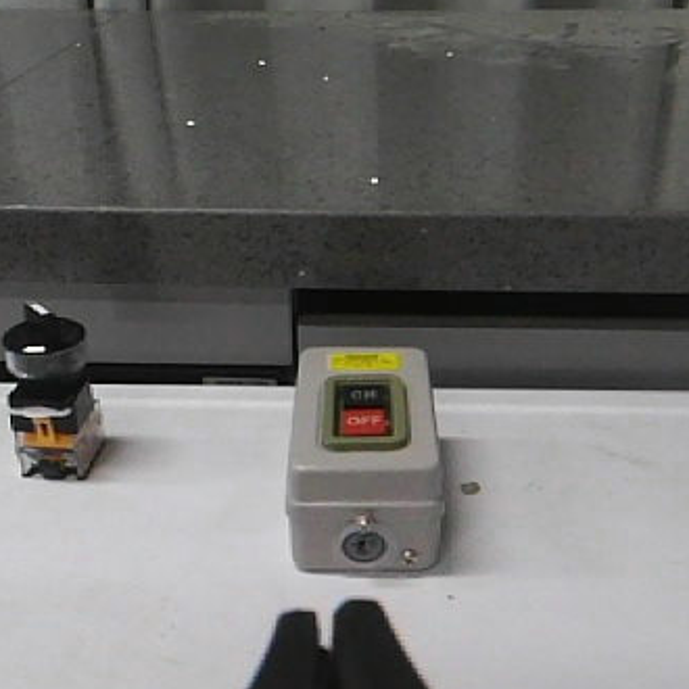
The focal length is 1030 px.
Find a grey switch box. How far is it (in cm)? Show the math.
Position in the image: (362, 468)
Opposite edges: (289, 459), (439, 459)
Size in the image = 439 − 289 = 150 px
True size ≈ 5.5 cm
Distance from the camera = focal length × true size ÷ size in the image = 1030 × 5.5 ÷ 150 = 37.8 cm
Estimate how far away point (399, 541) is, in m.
0.384
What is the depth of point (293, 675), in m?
0.094
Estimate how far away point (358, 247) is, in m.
0.482
